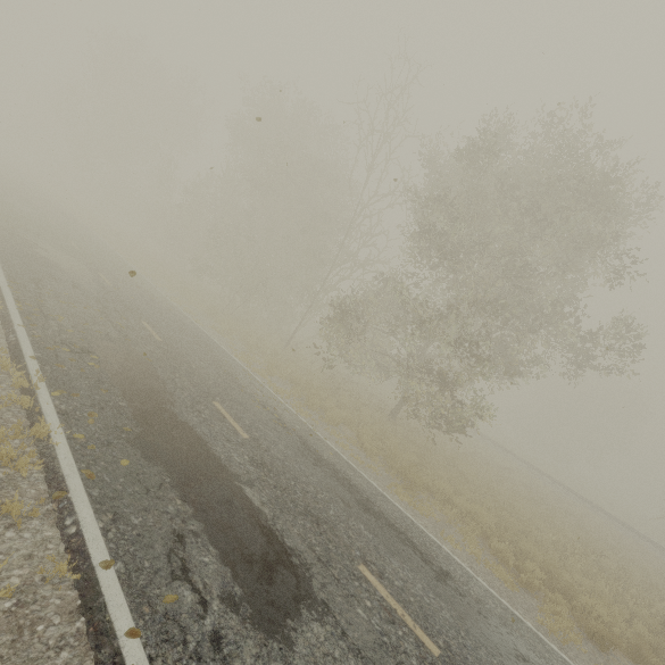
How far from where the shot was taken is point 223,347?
1501cm

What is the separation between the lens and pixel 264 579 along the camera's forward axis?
15.1 ft

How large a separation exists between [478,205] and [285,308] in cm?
1630

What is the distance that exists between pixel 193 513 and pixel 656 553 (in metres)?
33.5

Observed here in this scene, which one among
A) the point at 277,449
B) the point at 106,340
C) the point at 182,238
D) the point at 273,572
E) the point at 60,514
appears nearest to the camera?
the point at 60,514

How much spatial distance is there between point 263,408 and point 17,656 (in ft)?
24.8

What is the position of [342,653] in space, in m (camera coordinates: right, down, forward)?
(0.11, 3.74, 4.19)

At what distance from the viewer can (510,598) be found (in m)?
8.32

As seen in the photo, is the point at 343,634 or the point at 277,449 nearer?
the point at 343,634

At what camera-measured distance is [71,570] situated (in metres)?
3.62

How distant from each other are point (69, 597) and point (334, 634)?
2947 millimetres

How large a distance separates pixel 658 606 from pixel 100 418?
18.7 m

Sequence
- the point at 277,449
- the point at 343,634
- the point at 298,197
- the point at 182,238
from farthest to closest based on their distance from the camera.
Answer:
the point at 182,238
the point at 298,197
the point at 277,449
the point at 343,634

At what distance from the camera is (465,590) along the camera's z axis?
23.3ft

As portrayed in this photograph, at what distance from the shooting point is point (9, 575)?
3317mm

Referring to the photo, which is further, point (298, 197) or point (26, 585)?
point (298, 197)

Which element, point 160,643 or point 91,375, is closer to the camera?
point 160,643

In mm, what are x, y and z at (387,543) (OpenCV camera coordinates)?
(1046, 4110, 7038)

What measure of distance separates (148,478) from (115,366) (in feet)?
12.1

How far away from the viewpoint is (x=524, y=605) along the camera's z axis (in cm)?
838

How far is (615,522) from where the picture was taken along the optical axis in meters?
27.2

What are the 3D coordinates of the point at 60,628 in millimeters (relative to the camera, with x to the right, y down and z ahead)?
(-2415, 2624, 3135)

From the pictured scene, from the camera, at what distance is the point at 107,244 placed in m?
23.8
